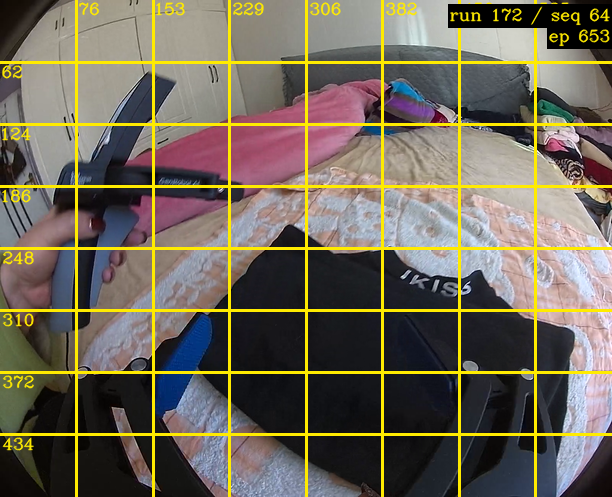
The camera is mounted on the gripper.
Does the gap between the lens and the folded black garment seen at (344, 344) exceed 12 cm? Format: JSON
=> {"answer": true}
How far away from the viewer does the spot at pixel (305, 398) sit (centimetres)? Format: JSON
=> {"answer_cm": 17.9}
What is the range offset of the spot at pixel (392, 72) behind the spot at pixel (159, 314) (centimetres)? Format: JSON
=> {"answer_cm": 102.7}
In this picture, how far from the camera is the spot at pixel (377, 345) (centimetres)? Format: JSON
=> {"answer_cm": 20.0}
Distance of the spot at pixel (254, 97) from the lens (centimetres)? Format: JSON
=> {"answer_cm": 227.4}
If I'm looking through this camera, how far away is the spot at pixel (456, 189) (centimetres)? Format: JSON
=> {"answer_cm": 45.9}
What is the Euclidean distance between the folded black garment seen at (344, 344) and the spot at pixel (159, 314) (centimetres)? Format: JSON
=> {"answer_cm": 27.3}
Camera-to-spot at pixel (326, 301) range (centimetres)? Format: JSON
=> {"answer_cm": 24.3}
